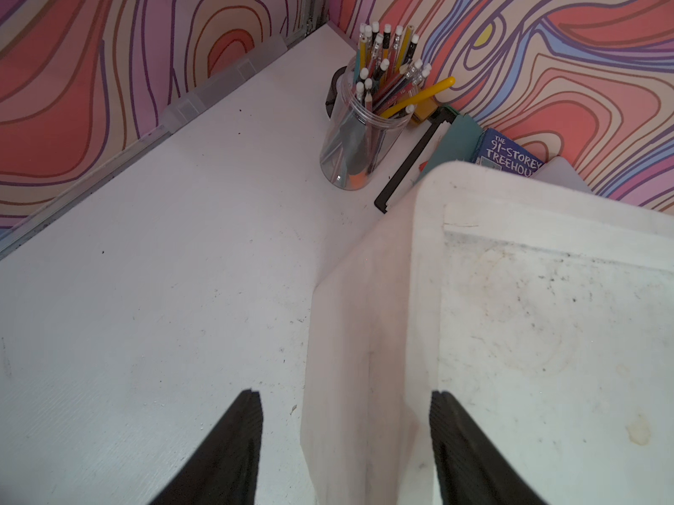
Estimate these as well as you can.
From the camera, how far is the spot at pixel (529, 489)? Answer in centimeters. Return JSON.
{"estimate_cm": 5.7}
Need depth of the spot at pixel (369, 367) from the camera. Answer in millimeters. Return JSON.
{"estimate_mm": 137}
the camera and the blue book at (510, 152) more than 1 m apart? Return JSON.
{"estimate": false}
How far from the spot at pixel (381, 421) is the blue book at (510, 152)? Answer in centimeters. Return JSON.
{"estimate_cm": 47.7}
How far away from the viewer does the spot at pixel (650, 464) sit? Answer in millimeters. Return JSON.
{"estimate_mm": 146}
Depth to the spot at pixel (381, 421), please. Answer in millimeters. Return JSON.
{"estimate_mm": 116}
